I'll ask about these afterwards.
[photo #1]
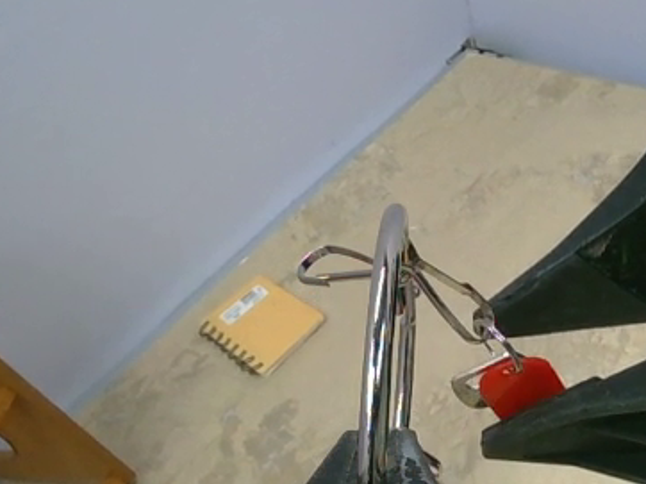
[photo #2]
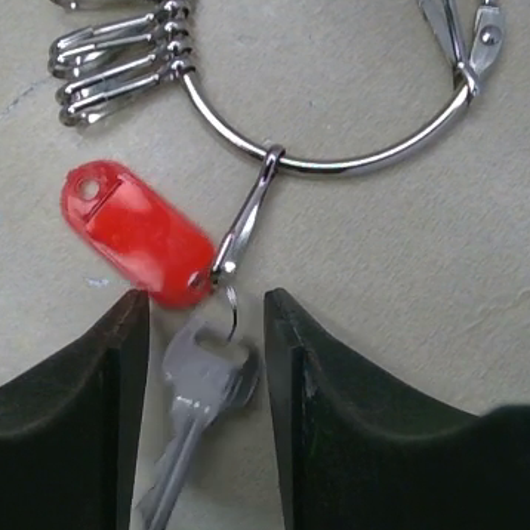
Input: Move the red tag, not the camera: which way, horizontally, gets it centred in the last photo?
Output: Right
